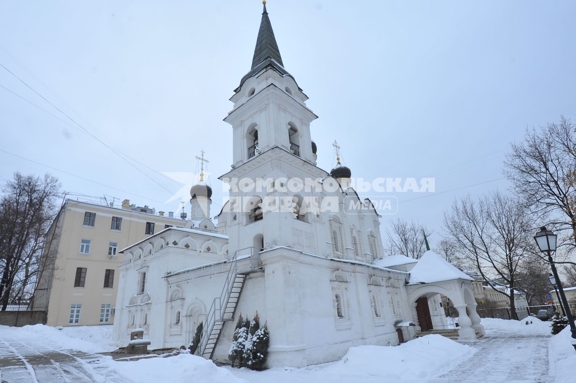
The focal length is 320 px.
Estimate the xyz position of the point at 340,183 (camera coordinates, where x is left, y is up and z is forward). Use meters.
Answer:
(-4.19, 0.66, 25.17)

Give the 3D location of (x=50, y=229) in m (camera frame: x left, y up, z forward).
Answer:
(27.02, -4.29, 37.10)

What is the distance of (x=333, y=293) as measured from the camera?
15008 millimetres

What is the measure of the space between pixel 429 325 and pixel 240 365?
17.2 metres

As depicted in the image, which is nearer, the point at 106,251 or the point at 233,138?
the point at 233,138

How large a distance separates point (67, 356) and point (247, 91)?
47.3 feet

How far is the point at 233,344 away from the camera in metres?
12.6

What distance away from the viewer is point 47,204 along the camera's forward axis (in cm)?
3149

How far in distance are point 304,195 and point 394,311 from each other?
390 inches

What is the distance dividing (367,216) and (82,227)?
26.8 meters

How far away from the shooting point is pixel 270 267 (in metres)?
12.9

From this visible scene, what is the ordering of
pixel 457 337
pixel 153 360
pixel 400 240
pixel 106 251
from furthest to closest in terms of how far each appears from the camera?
pixel 400 240 → pixel 106 251 → pixel 457 337 → pixel 153 360

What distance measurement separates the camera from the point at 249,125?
57.0ft

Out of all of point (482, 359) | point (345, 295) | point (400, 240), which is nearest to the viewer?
point (482, 359)

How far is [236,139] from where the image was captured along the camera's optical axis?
17.8 m

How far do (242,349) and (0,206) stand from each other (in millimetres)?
30610

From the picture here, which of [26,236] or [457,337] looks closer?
[457,337]

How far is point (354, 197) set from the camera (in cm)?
2369

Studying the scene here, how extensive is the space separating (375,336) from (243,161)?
11.4 metres

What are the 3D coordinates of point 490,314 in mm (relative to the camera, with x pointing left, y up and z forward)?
(-19551, -11871, 30105)

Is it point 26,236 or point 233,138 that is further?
point 26,236

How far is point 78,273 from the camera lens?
2978 centimetres

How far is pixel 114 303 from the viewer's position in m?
30.8
